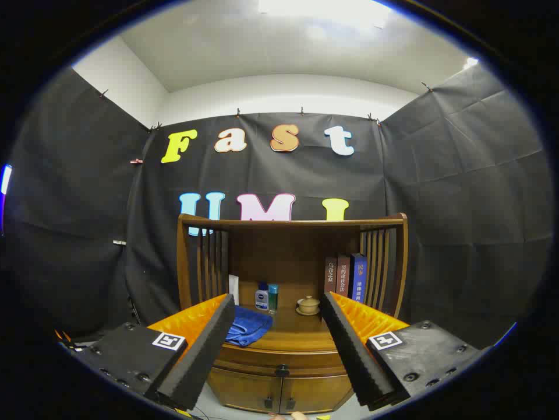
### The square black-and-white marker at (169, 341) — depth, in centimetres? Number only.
5.4

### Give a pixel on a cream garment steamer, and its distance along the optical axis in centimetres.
Not visible

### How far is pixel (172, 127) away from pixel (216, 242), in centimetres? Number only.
139.2

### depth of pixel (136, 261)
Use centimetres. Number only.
102.7

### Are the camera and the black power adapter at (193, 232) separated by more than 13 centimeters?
Not found

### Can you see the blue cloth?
Yes

